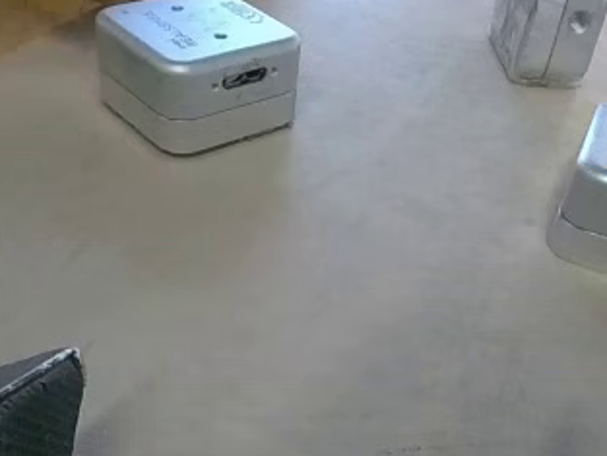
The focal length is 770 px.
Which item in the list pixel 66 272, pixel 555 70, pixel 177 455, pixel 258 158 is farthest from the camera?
pixel 555 70

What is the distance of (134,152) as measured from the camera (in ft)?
0.626

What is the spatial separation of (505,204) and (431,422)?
2.99 inches

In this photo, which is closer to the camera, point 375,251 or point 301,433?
point 301,433

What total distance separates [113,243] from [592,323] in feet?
0.327

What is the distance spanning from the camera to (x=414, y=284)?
0.160 m

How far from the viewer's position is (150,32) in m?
0.194

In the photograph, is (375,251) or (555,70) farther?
(555,70)

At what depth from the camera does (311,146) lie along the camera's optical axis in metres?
0.201

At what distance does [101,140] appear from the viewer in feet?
0.635

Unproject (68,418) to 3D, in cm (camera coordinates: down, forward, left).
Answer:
(2.4, 9.6, 3.0)

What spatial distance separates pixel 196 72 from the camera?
185 millimetres

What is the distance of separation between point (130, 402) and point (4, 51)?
0.142 metres

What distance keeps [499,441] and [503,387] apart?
0.013m

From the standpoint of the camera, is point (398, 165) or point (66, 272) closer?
point (66, 272)

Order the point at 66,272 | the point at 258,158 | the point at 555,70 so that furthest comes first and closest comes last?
the point at 555,70 → the point at 258,158 → the point at 66,272

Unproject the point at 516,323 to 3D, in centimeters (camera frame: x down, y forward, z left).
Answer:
(1.9, 15.3, -4.2)

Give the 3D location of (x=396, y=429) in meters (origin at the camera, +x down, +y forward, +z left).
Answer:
(0.034, 0.127, -0.016)

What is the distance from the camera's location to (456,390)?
13.5 centimetres

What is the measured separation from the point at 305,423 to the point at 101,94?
12.1cm

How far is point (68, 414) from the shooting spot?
96mm

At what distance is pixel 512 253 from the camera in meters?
0.172

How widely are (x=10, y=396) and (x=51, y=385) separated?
0.44 inches
